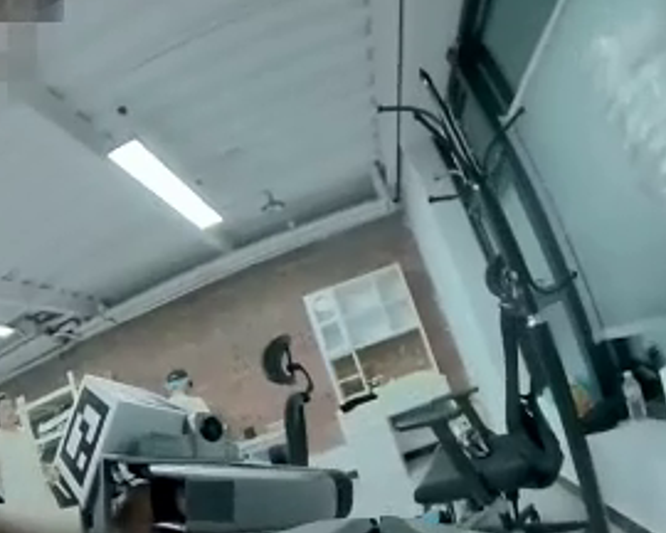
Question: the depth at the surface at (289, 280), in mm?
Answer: 3958 millimeters

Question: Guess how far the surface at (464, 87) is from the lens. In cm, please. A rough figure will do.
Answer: 224 centimeters

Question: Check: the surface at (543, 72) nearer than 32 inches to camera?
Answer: No

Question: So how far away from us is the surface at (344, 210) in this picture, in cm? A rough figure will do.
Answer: 409 centimeters

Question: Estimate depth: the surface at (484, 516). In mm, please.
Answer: 1398 millimeters

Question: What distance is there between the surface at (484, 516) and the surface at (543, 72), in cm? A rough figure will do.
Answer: 211 centimeters

